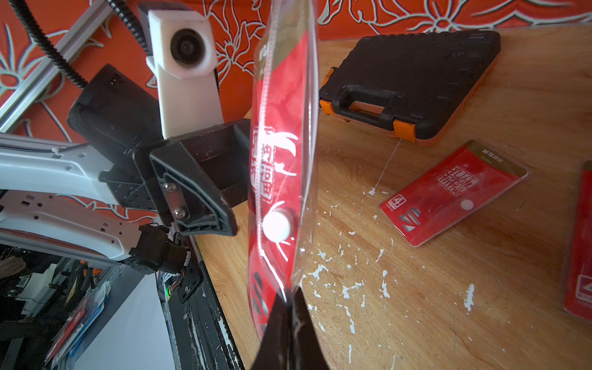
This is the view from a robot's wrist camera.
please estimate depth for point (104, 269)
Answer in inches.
31.1 in
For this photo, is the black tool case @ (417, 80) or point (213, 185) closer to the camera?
point (213, 185)
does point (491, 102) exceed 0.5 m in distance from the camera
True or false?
false
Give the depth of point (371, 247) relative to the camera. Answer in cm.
32.0 cm
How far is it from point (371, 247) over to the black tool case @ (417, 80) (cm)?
27.2 cm
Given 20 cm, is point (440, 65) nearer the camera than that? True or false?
false
